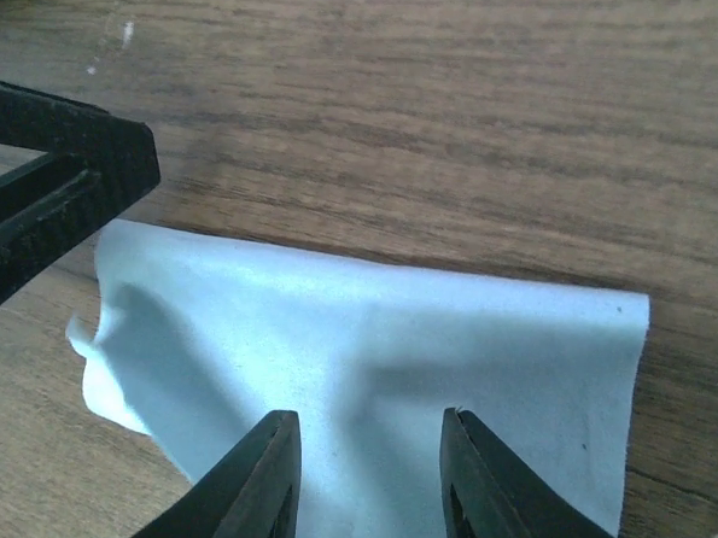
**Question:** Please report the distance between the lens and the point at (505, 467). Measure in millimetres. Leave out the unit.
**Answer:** 68

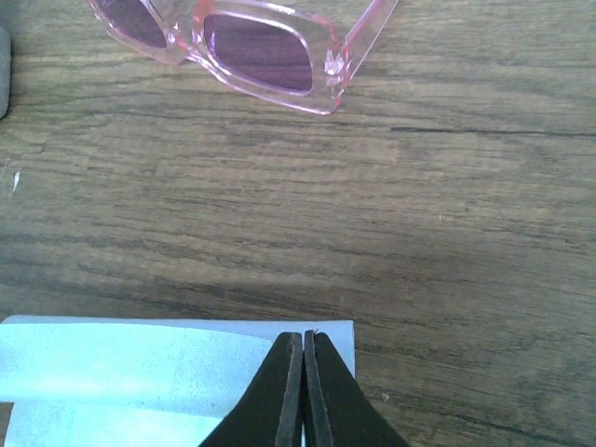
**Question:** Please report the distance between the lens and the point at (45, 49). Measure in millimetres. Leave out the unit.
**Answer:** 211

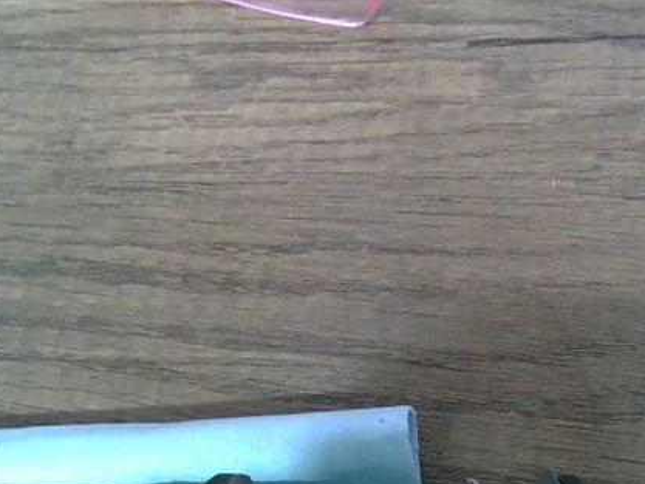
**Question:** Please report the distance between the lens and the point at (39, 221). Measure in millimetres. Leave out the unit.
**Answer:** 168

